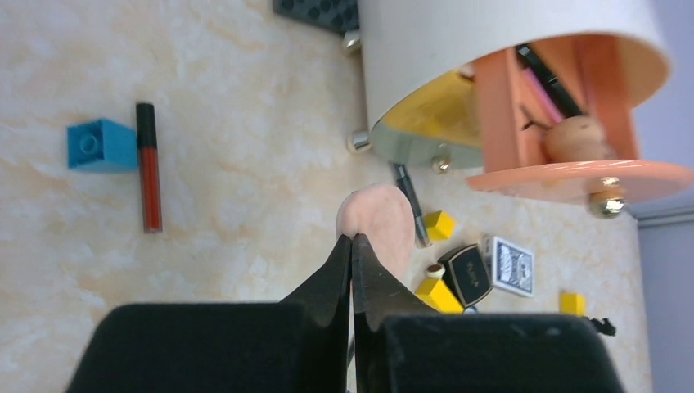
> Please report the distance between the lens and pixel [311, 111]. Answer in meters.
roughly 0.378 m
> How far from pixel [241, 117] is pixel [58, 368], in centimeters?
roughly 23.0 cm
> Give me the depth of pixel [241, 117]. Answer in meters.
roughly 0.332 m
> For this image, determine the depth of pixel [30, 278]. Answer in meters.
roughly 0.228 m
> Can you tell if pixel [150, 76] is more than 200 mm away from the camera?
yes
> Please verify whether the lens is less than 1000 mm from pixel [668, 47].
yes
